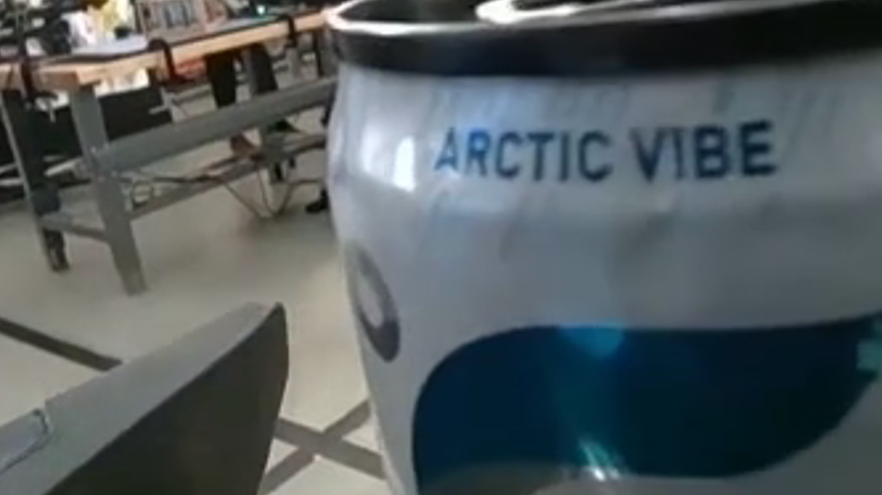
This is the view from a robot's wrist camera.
What three-part shift, in the hand's frame, reaches the silver canned beverage?
0.4 cm right / 3.4 cm up / 4.6 cm back.
